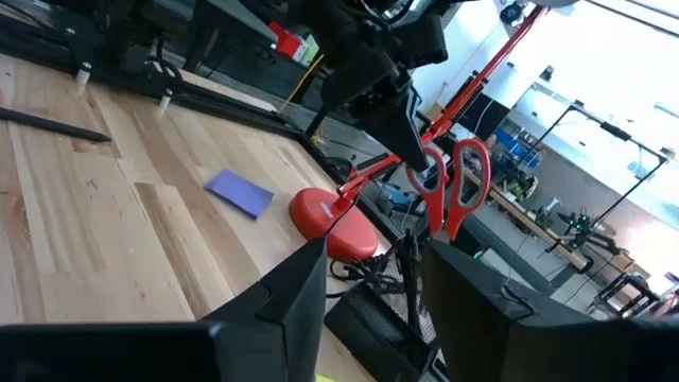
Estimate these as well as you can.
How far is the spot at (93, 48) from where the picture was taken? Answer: Depth: 18.6 in.
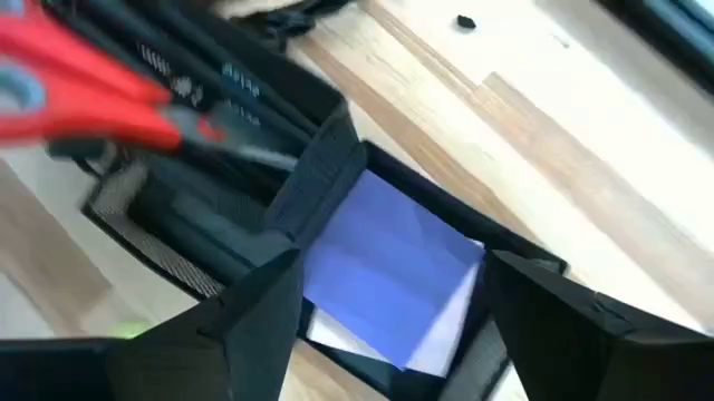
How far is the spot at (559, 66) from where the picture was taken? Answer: Depth: 8.1 in.
